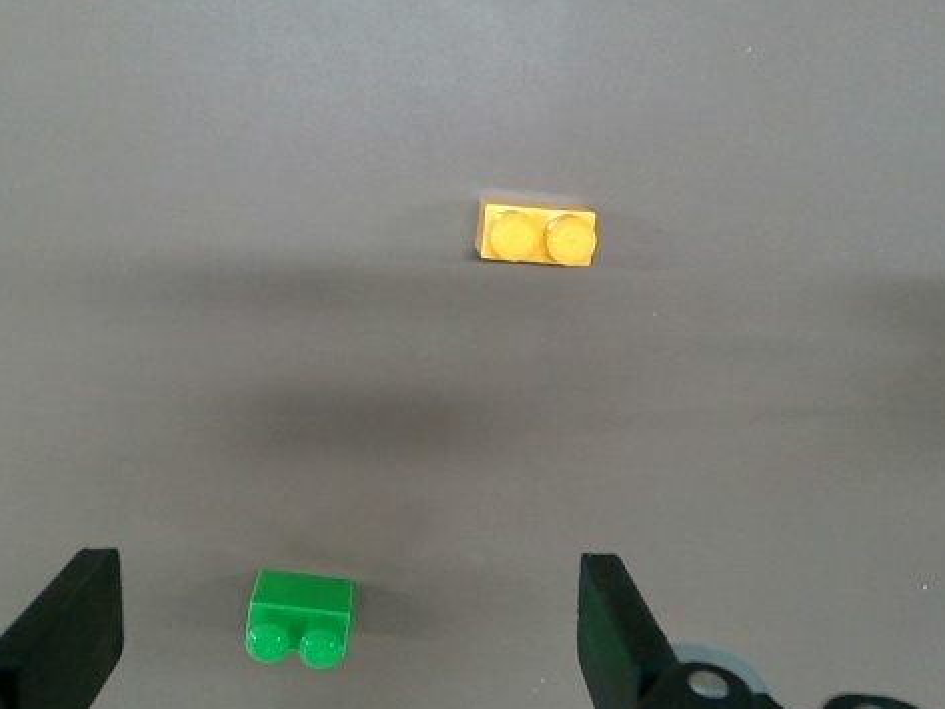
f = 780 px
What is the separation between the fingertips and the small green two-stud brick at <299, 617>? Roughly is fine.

14 inches

